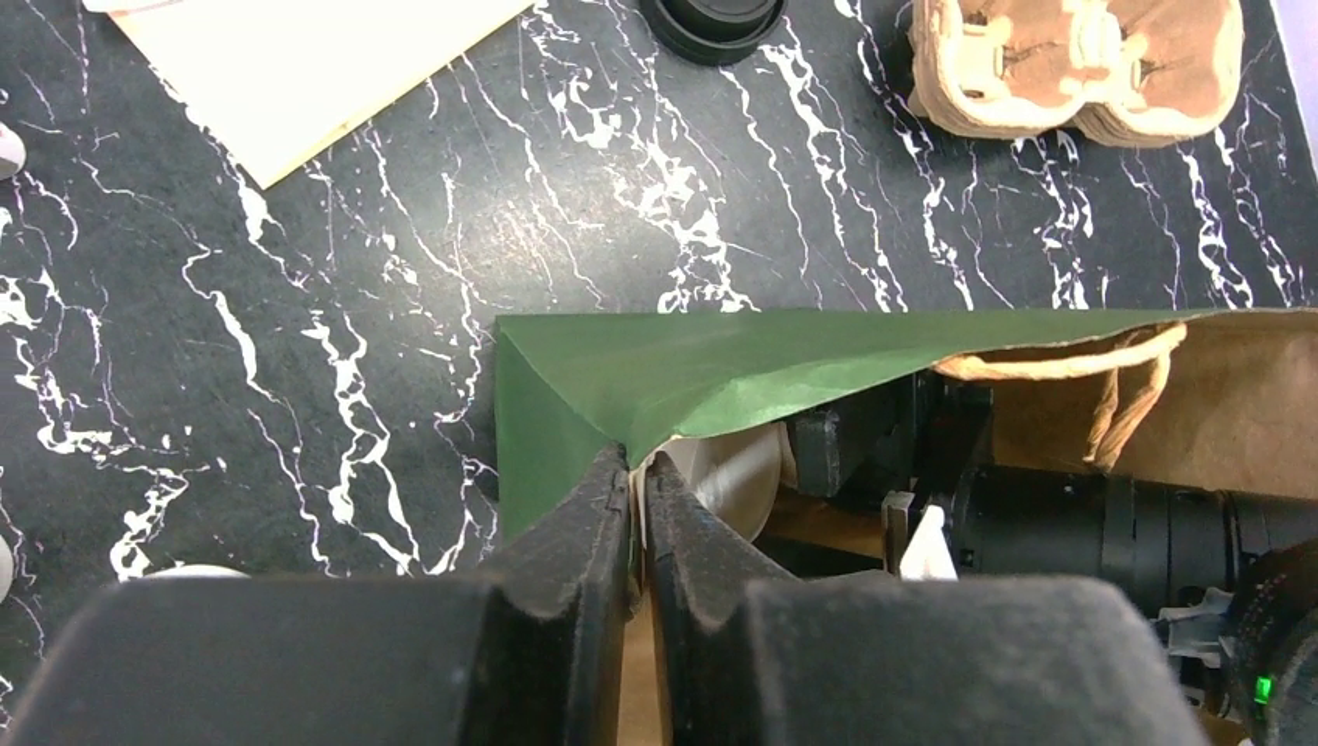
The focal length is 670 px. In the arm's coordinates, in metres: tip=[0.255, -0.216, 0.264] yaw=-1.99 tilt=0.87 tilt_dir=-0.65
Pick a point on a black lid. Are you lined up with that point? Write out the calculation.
Black lid: at (711, 30)
Where the gripper would land, going straight down: (528, 392)
Offset right in the picture ≈ 0.099 m
Offset up in the picture ≈ 0.207 m
Picture right, in the arm's axes = (cos(yaw), sin(yaw)) = (cos(-1.99), sin(-1.99)) = (-0.407, -0.913)
Picture up, in the arm's axes = (-sin(yaw), cos(yaw)) = (0.913, -0.407)
Move = offset right * picture right + offset up * picture up = 0.099 * (-0.407, -0.913) + 0.207 * (0.913, -0.407) = (0.149, -0.175) m
New position = tip + move = (0.255, -0.216) + (0.149, -0.175) = (0.404, -0.391) m
Length of the move = sqrt(0.149^2 + (-0.175)^2) = 0.230 m
Lined up (within 0.02 m)? 0.230 >= 0.02, so no
